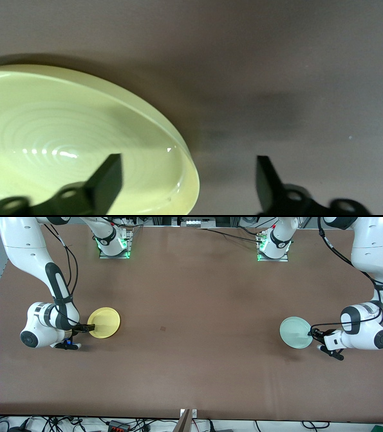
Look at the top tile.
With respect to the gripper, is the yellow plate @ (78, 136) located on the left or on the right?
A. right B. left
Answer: B
